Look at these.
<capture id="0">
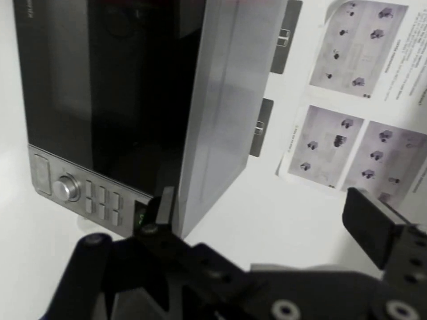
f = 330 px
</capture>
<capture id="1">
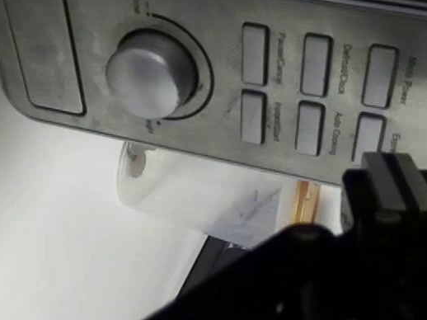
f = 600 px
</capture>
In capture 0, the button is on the left.
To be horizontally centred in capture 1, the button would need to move left.
